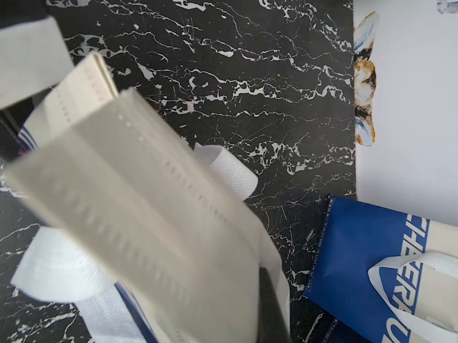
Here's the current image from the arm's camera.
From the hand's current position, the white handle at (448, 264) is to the right.
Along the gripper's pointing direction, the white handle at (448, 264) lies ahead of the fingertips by 169 mm.
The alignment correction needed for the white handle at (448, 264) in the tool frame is 270 mm to the right and 202 mm down.
